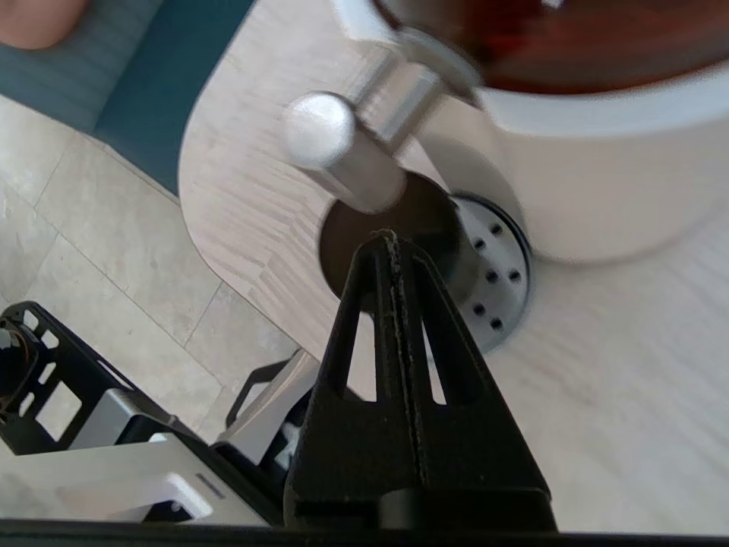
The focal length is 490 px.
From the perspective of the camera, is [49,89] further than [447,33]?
Yes

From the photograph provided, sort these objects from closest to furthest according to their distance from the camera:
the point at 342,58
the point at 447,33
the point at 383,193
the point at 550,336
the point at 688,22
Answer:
the point at 688,22, the point at 447,33, the point at 383,193, the point at 550,336, the point at 342,58

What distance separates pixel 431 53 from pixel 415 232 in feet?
0.33

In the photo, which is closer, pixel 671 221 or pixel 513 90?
pixel 513 90

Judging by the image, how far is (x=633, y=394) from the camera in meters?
0.34

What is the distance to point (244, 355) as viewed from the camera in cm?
140.2

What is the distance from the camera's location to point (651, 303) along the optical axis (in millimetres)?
341

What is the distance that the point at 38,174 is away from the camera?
6.332 ft

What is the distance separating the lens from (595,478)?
338 mm

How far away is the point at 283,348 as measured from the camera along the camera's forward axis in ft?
4.43

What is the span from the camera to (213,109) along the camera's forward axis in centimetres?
51.6

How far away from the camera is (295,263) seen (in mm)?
449

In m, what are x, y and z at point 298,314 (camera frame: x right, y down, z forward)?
(-0.060, 0.037, 0.441)

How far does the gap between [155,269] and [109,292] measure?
224 millimetres

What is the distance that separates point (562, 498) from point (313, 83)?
1.337 feet

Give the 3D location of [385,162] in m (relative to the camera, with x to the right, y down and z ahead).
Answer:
(0.007, -0.039, 0.173)

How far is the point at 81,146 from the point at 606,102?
2.10m

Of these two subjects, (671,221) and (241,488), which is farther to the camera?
(241,488)

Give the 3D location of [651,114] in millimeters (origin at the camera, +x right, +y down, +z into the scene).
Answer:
(82, -46, 143)

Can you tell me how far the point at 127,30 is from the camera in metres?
1.02

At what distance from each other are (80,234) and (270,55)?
1.60m

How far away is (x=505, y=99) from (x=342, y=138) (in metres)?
0.06

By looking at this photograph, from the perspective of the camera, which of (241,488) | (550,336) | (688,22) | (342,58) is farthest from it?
(241,488)
